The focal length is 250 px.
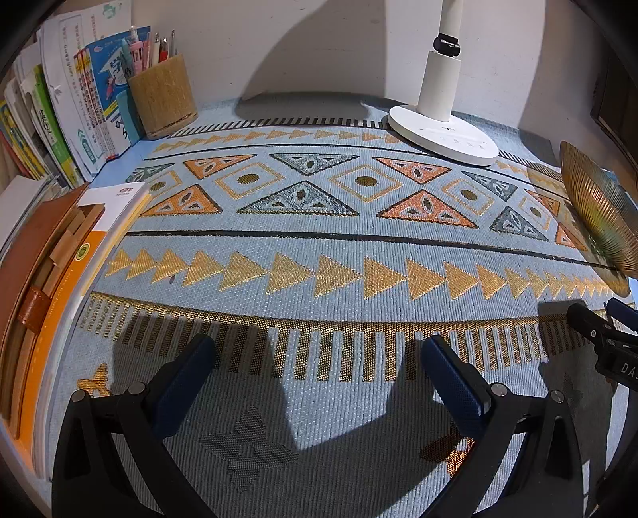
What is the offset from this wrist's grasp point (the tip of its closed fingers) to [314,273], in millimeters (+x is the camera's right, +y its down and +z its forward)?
(-1, -31, 5)

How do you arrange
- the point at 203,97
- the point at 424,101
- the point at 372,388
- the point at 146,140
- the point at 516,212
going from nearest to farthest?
the point at 372,388
the point at 516,212
the point at 424,101
the point at 146,140
the point at 203,97

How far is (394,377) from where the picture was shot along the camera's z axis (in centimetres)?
10.1

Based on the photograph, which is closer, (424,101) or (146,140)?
(424,101)

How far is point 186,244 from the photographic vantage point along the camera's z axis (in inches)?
5.87

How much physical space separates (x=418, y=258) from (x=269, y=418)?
0.121 metres

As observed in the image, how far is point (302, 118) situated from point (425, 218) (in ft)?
0.700

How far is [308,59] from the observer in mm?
271

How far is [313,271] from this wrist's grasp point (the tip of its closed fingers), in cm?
3.2

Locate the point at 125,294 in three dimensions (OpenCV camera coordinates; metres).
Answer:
(-0.126, 0.019, 0.125)

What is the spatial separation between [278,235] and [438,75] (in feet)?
0.953

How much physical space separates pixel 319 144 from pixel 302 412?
231 millimetres

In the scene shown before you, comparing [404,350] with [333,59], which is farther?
[333,59]

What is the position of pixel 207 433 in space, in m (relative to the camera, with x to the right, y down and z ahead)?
(-0.049, 0.076, 0.084)

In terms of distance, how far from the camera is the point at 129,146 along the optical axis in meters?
0.272

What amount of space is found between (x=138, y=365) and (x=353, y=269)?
0.134 m

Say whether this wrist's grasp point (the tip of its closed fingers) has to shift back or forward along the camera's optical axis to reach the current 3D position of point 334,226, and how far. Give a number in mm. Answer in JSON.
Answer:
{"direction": "forward", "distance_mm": 27}

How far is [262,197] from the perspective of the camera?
0.578 ft

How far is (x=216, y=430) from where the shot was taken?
0.280 feet

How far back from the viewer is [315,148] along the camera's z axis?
22.3 centimetres

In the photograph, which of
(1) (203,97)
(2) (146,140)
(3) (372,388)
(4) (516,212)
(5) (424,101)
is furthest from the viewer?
(1) (203,97)

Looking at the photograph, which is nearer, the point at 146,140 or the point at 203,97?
the point at 146,140

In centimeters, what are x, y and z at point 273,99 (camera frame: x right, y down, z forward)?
(-6.8, -26.6, 31.9)

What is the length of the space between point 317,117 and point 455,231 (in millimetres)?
229

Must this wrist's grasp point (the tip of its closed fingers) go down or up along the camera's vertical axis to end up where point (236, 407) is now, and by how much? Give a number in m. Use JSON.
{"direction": "down", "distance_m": 0.029}

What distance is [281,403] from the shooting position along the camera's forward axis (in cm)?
9.5

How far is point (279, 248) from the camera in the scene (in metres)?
0.147
